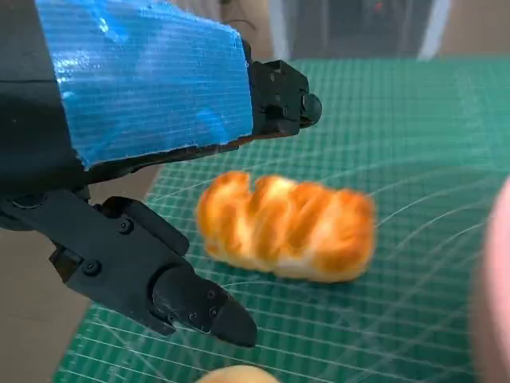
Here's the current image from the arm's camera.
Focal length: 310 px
Q: What does the glazed orange bread at column 305, row 230 measure across?
A: 6.0 centimeters
Q: Guess the length of the glazed orange bread at column 305, row 230.
A: 11.1 centimeters
Q: i need the depth for the glazed orange bread at column 305, row 230
A: 17.7 centimeters
